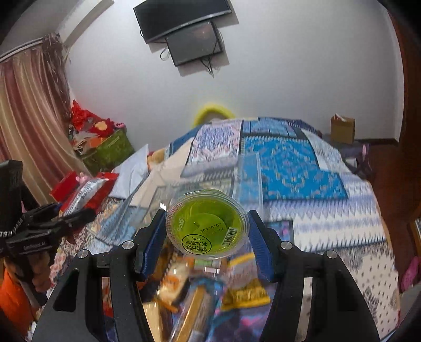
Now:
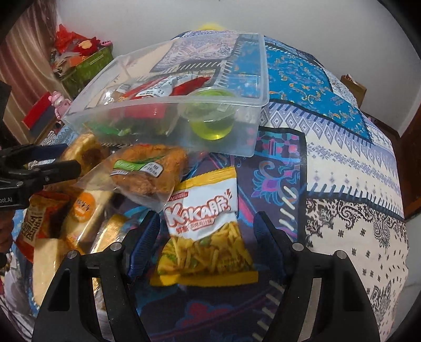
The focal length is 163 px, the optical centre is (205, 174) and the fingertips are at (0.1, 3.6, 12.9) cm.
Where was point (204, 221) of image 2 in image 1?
[242, 279]
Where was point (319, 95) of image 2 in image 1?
[304, 181]
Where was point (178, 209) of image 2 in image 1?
[229, 276]
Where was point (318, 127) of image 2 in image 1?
[301, 210]
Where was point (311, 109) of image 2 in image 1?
[297, 197]
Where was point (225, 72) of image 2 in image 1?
[238, 180]
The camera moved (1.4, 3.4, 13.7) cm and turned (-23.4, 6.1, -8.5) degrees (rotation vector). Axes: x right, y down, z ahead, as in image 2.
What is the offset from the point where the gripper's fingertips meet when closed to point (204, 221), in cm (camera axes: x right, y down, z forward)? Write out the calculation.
In image 1: (242, 279)
Lens distortion: too large to triangulate
Depth ≈ 10.5 cm
Right of the camera = (x − centre x) × depth / focal length = (204 − 205) × 10.5 / 163 = -0.1 cm
Down from the camera = (y − centre y) × depth / focal length = (221 − 174) × 10.5 / 163 = 3.0 cm
Offset = (right, down, depth) − fingertips = (-0.1, 3.0, 10.5) − (0.1, 3.6, 12.9) = (-0.2, -0.6, -2.4) cm
Is that point where the fingertips would close? maybe
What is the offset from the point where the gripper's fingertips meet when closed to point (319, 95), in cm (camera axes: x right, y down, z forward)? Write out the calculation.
In image 1: (304, 181)
Lens distortion: too large to triangulate
Depth ≈ 18.0 cm
Right of the camera ≈ 17.3 cm
Down from the camera ≈ -12.0 cm
Offset = (right, down, depth) − fingertips = (17.3, -12.0, 18.0) − (0.1, 3.6, 12.9) = (17.2, -15.6, 5.1) cm
Is that point where the fingertips would close? no
